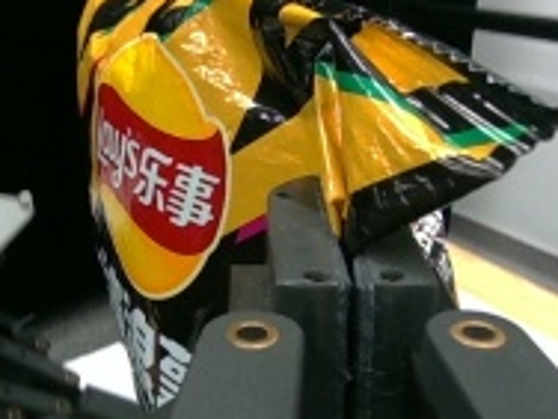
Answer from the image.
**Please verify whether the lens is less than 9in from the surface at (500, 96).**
Yes

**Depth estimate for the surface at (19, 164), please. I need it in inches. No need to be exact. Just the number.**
49

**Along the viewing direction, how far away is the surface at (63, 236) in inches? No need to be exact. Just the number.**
53

